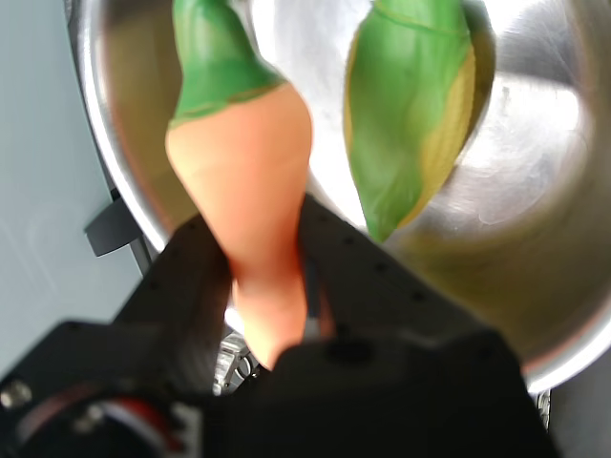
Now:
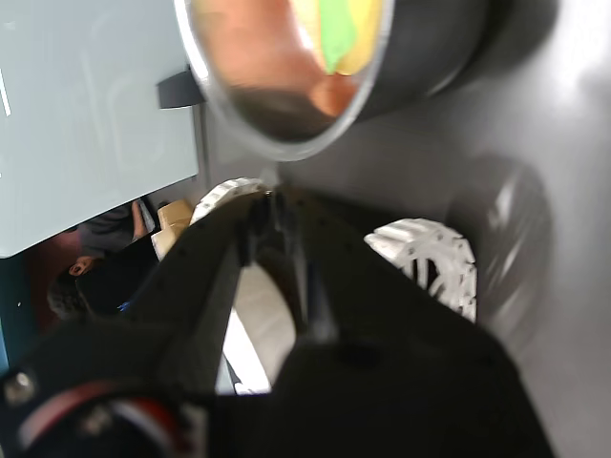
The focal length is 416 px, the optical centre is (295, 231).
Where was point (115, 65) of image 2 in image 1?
[32, 220]
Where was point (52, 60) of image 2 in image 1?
out of view
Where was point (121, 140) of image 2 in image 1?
[68, 303]
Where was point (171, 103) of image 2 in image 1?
[105, 246]
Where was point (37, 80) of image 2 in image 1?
out of view
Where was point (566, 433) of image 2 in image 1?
out of view
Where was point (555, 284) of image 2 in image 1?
out of view
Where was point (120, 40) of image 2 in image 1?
[29, 187]
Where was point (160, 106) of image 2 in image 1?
[99, 252]
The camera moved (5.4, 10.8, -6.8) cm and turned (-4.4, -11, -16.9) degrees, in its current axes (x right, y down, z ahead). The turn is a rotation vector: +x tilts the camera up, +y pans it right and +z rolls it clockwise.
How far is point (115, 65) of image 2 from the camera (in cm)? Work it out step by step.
Match in image 1: (32, 220)
Lens distortion: too large to triangulate
Depth ~ 45.1 cm
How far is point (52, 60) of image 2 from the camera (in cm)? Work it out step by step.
Match in image 1: out of view, so can't triangulate
Depth ~ 39.6 cm
